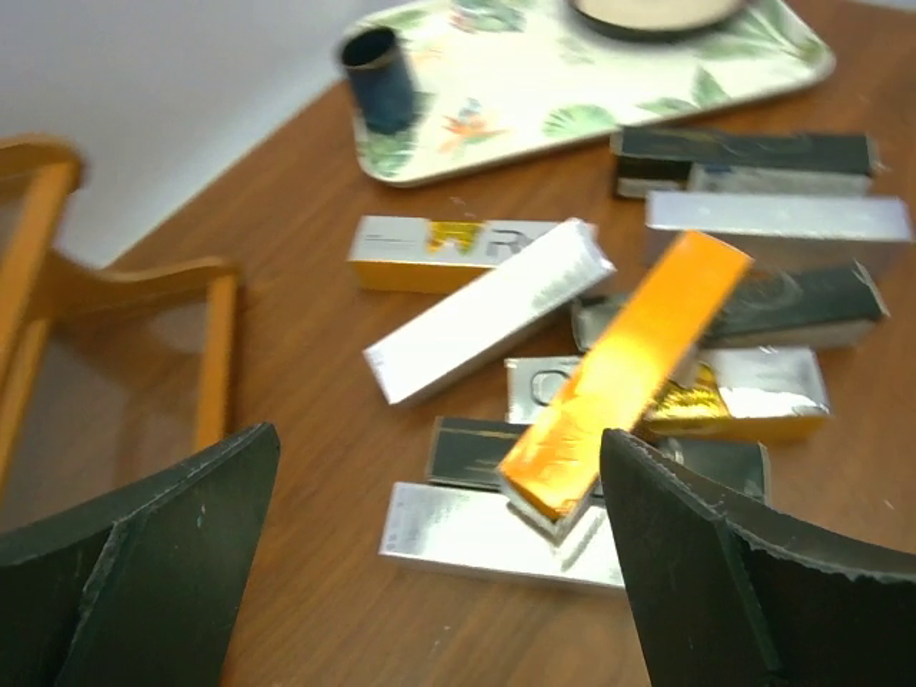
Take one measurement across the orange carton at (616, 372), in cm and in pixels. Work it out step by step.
True size: about 4.2 cm
Endpoints: (586, 351), (655, 401)
Size in pixels = sqrt((655 - 586)^2 + (401 - 351)^2) = 85 px
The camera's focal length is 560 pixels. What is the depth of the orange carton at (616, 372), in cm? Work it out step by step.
Depth = focal length * true size / size in pixels = 560 * 4.2 / 85 = 27.7 cm
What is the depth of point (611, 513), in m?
0.136
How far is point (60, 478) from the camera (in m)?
0.401
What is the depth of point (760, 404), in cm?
32.6
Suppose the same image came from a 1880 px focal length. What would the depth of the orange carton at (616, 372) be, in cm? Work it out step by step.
Depth = focal length * true size / size in pixels = 1880 * 4.2 / 85 = 92.9 cm
